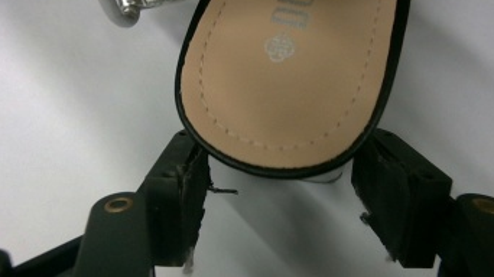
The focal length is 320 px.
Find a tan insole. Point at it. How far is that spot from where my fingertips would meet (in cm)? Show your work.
Where the fingertips would meet: pixel (278, 146), depth ≈ 11.2 cm
Tan insole: pixel (285, 68), depth ≈ 8.9 cm
Forward = object depth - fingertip depth = 8.9 - 11.2 = -2.3 cm
Right of the fingertips ≈ 0.0 cm
Down from the fingertips ≈ -2.3 cm
Straight-line distance = √(forward² + right² + down²) = √((-2.3)² + 0.0² + (-2.3)²) = 3.3 cm
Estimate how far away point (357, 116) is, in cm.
6.9
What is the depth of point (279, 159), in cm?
7.1
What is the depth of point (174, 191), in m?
0.067
